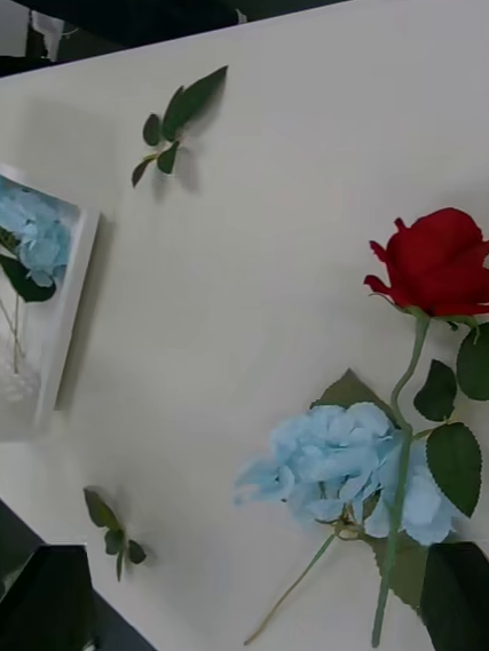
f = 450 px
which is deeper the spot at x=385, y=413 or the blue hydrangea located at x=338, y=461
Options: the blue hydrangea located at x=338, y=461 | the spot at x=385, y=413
the spot at x=385, y=413

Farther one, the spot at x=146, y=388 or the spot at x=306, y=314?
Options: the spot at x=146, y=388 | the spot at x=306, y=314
the spot at x=146, y=388

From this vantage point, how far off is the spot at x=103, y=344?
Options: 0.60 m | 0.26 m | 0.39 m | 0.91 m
0.60 m

